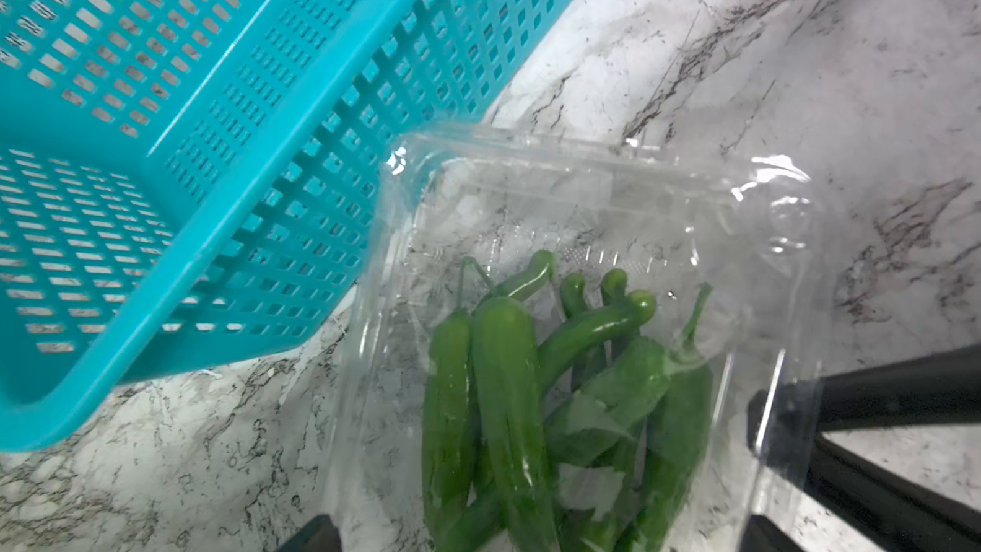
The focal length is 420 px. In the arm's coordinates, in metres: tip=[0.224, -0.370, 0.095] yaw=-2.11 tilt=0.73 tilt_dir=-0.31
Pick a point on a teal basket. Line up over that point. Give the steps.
Teal basket: at (174, 85)
Spot straight below the gripper: (565, 476)
Error right in the picture ≈ -0.254 m
Error up in the picture ≈ 0.221 m
Picture right, in the arm's axes = (cos(yaw), sin(yaw)) = (cos(-2.11), sin(-2.11)) = (-0.513, -0.858)
Picture up, in the arm's axes = (-sin(yaw), cos(yaw)) = (0.858, -0.513)
Move = error right * picture right + error up * picture up = -0.254 * (-0.513, -0.858) + 0.221 * (0.858, -0.513) = (0.320, 0.105) m
Goal = tip + move = (0.224, -0.370) + (0.320, 0.105) = (0.544, -0.265) m
Length of the move = sqrt(0.320^2 + 0.105^2) = 0.337 m
Lined up before moving (within 0.02 m)? 0.337 >= 0.02, so no
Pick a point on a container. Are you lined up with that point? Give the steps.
Container: at (492, 196)
Spot straight below the gripper: (565, 476)
Error right in the picture ≈ -0.032 m
Error up in the picture ≈ 0.120 m
Picture right, in the arm's axes = (cos(yaw), sin(yaw)) = (cos(-2.11), sin(-2.11)) = (-0.513, -0.858)
Picture up, in the arm's axes = (-sin(yaw), cos(yaw)) = (0.858, -0.513)
Move = error right * picture right + error up * picture up = -0.032 * (-0.513, -0.858) + 0.120 * (0.858, -0.513) = (0.119, -0.034) m
Goal = tip + move = (0.224, -0.370) + (0.119, -0.034) = (0.343, -0.404) m
Length of the move = sqrt(0.119^2 + (-0.034)^2) = 0.124 m
Lined up (within 0.02 m)? 0.124 >= 0.02, so no
